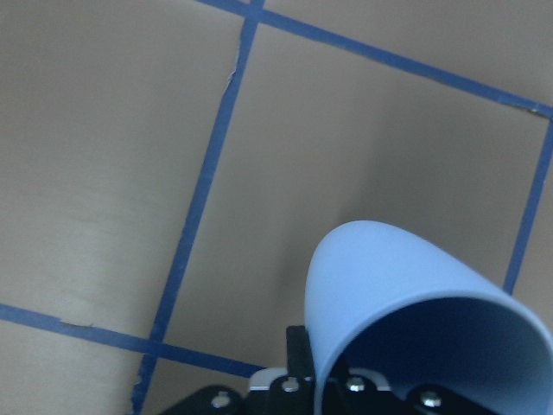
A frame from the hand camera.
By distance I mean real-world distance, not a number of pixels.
Input: Estimate the distance that separates the spot at pixel [209, 100] and the spot at pixel [46, 181].
Output: 12.1 centimeters.
Input: The spot at pixel [209, 100] is how far from the camera?
Output: 27.8 centimeters.
Input: The spot at pixel [338, 259] and the spot at pixel [46, 181]: how much farther off is the second one?
Output: 9.4 centimeters.
Input: Please report the distance between the lens and the spot at pixel [110, 224].
Output: 27.0 centimeters.
Input: Tell me how far into the scene the spot at pixel [240, 380] sits, measured from the camera.
Output: 28.0 centimeters.
Input: Distance of the spot at pixel [166, 197] from the lens?
Output: 27.4 centimeters.
